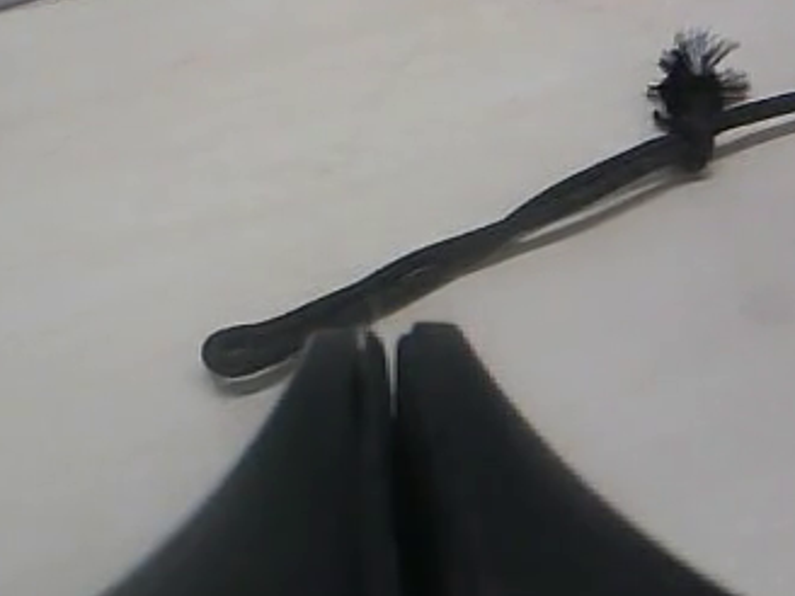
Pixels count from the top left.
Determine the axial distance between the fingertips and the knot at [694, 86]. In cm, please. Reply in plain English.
Something like 33.3cm.
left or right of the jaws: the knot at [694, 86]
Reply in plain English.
I'm going with right.
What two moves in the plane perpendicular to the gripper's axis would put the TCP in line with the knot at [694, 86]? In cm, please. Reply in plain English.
It's 11.7cm to the right and 6.5cm down.
